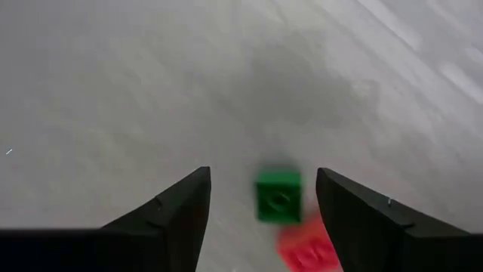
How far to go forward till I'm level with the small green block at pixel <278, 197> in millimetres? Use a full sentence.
The fingertips would draw level with the small green block at pixel <278, 197> after a forward move of 45 mm.
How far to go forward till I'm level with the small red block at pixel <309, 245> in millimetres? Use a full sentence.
The fingertips would draw level with the small red block at pixel <309, 245> after a forward move of 41 mm.
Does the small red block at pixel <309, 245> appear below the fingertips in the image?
Yes.
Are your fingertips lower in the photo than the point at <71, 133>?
Yes.
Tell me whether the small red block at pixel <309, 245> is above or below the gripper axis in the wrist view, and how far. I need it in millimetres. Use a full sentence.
In the eye-in-hand camera, the up/down gap between the gripper's aim and the small red block at pixel <309, 245> is 80 mm down.
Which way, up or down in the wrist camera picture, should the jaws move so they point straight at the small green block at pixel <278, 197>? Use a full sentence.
In this camera frame, the fingers aim at the small green block at pixel <278, 197> once they move down.
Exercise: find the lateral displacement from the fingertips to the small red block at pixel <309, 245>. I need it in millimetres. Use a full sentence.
The lateral move that lines the hand up with the small red block at pixel <309, 245> is 38 mm right.
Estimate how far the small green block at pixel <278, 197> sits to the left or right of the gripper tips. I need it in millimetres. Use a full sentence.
Lining my fingers up with the small green block at pixel <278, 197> takes a sideways move of 15 mm right.
